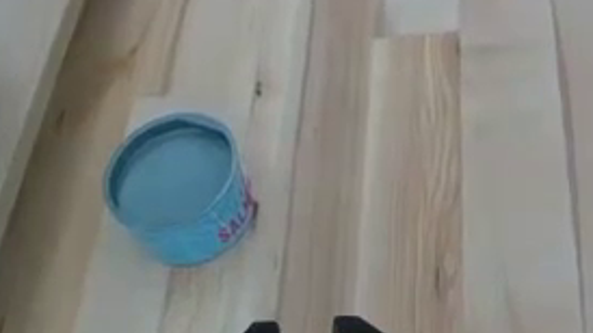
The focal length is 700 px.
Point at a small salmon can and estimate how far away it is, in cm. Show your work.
Pixel: (180, 191)
Edges: (154, 120), (202, 263)
Size in pixels = sqrt((202 - 154)^2 + (263 - 120)^2) = 151 px
Actual size ≈ 7.3 cm
Distance = focal length * actual size / size in pixels = 700 * 7.3 / 151 = 33.8 cm
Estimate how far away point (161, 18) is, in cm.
42.7
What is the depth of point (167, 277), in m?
0.332
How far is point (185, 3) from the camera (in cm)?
42.9
